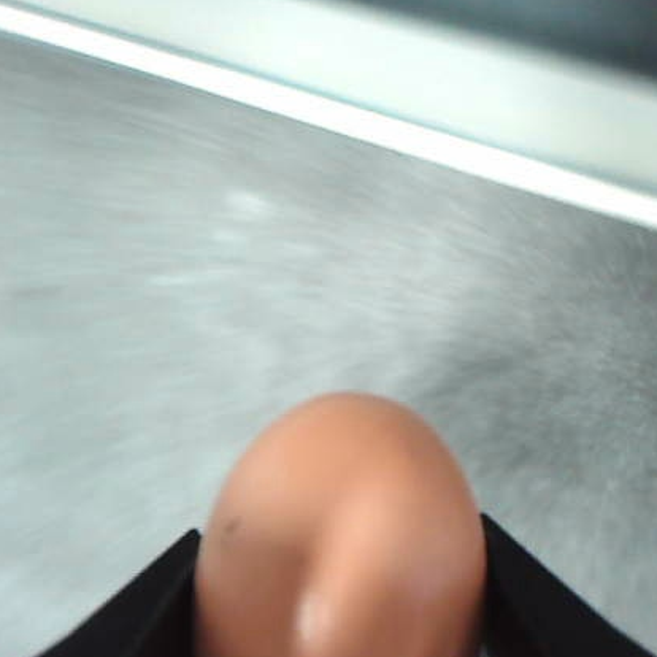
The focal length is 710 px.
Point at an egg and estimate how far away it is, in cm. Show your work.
Pixel: (341, 565)
Opposite edges: (195, 575), (484, 575)
Apparent span = 484 - 195 = 289 px
Actual span ≈ 3.9 cm
Depth = focal length × actual span / apparent span = 710 × 3.9 / 289 = 9.6 cm
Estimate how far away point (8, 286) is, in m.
0.212
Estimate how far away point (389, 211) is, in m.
0.194
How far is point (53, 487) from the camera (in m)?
0.202
